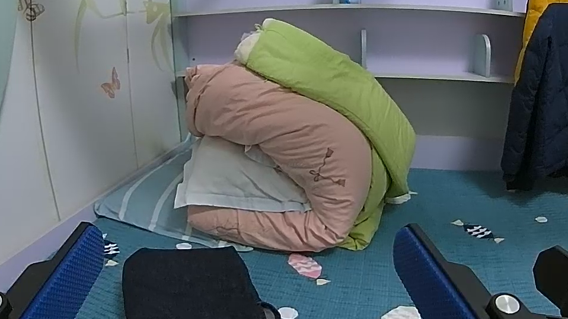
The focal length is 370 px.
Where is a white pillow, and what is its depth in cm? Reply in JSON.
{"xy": [230, 181], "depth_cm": 92.4}
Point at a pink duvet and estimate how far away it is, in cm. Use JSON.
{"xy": [283, 157], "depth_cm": 88.1}
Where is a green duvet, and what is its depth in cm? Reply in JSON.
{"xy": [331, 80], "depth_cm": 96.7}
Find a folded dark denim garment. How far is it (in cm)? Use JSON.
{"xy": [188, 311], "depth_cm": 57.0}
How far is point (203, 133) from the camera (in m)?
1.023
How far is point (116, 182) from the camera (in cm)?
113.7
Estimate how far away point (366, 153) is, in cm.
88.2
